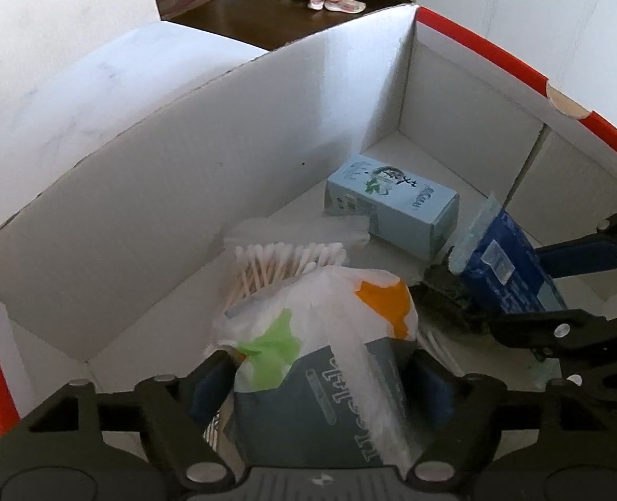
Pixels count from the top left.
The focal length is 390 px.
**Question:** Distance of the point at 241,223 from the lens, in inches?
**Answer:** about 8.7 inches

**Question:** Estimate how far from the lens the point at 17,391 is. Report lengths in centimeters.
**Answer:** about 9.7 centimeters

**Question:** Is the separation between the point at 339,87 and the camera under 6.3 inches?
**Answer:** nope

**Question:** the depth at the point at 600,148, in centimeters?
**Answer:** about 15.1 centimeters

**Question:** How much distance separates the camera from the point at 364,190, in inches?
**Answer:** about 8.0 inches

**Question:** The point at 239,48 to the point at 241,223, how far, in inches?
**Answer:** about 9.5 inches

